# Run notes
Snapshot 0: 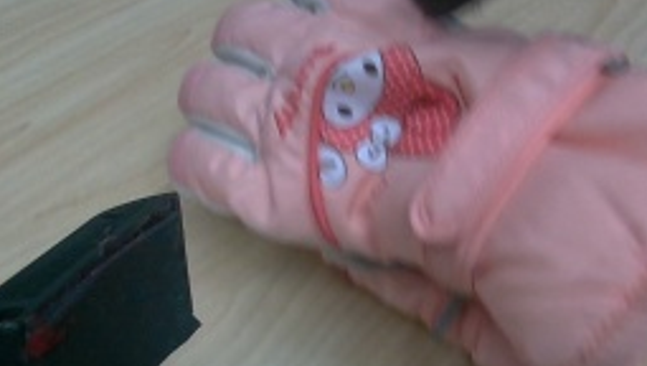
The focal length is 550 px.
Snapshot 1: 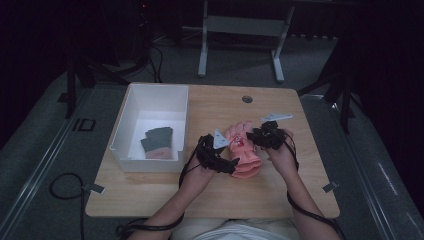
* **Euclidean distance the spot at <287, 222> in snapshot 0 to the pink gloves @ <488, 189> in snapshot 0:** 2.7 in
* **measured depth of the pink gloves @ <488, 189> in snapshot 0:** 5.6 in
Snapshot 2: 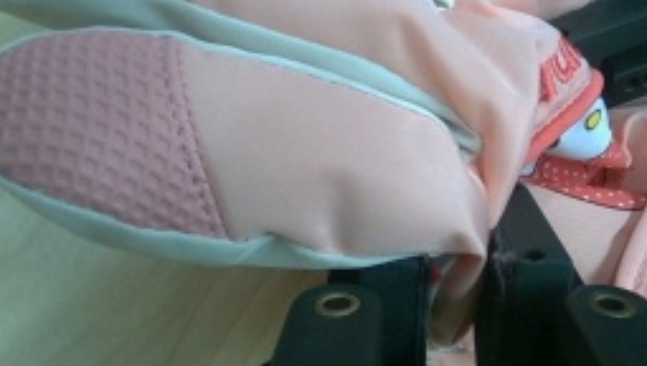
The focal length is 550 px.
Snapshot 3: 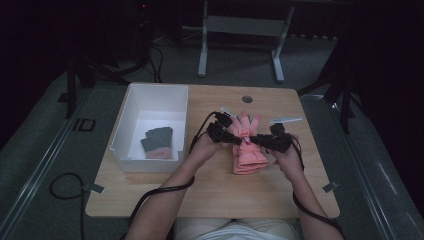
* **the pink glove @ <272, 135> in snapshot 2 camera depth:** 2.6 in
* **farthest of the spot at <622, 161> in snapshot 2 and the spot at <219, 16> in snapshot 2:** the spot at <622, 161> in snapshot 2
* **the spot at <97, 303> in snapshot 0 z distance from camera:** 2.8 in
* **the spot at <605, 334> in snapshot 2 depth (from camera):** 2.3 in
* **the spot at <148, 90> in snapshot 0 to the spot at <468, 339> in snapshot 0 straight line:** 8.3 in
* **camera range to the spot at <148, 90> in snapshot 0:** 11.9 in
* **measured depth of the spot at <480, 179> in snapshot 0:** 5.6 in
